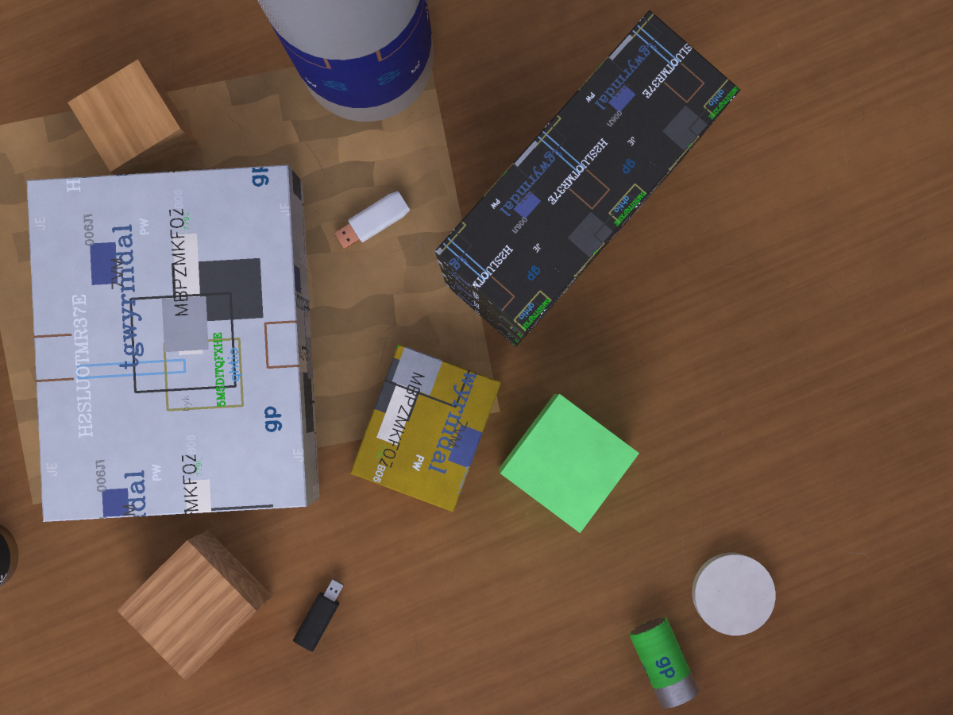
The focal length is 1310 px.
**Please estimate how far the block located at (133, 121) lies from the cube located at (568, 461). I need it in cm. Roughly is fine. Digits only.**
33

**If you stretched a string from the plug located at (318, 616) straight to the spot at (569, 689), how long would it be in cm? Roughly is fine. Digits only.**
17

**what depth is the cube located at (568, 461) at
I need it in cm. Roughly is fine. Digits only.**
78

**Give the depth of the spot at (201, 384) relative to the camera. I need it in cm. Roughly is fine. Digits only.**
78

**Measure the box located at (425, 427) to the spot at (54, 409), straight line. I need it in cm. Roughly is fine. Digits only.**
22

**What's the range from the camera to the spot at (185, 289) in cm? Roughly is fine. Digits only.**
78

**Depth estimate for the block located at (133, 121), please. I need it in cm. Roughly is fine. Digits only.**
79

